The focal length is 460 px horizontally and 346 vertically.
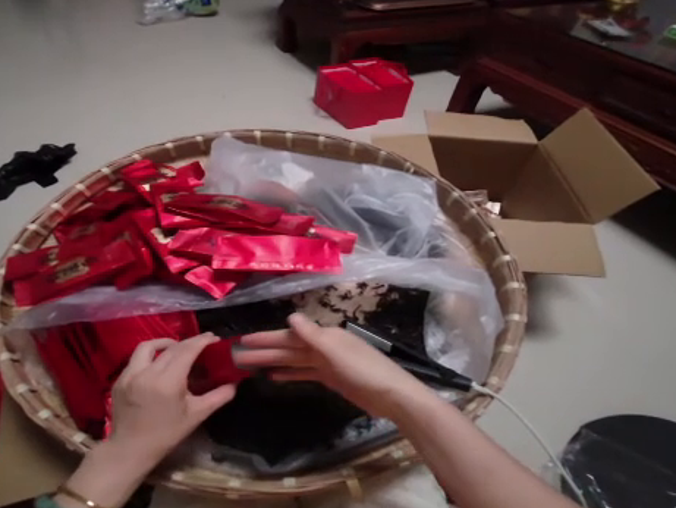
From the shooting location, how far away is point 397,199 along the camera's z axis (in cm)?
66.9

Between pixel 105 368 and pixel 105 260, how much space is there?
16.1 centimetres

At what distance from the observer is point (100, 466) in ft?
1.198

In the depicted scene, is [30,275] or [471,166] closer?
[30,275]

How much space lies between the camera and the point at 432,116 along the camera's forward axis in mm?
1228

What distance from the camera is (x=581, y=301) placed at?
4.228ft

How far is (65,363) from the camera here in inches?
19.78

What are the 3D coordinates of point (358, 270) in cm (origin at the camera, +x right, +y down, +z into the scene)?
(2.2, 2.3, 53.0)

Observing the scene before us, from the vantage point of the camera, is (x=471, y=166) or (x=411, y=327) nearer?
(x=411, y=327)

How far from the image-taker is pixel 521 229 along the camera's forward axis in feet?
3.250

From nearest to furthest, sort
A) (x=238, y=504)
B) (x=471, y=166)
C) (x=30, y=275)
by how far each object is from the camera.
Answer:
(x=238, y=504) → (x=30, y=275) → (x=471, y=166)

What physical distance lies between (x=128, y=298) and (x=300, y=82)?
1770mm

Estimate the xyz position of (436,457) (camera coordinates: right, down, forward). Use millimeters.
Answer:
(68, 189, 358)

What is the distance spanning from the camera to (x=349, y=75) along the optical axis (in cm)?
161.8

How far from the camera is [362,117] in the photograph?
1.683 meters

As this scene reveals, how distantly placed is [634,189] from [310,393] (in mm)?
837

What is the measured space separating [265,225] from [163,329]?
20.2cm

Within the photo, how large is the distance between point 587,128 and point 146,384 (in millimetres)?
1136

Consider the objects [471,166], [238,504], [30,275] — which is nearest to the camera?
[238,504]

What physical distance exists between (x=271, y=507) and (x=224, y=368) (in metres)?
0.241

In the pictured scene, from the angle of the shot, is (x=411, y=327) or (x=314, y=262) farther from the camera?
(x=411, y=327)

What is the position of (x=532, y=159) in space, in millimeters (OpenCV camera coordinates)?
(506, -331, 1231)

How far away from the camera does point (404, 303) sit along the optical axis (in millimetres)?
642
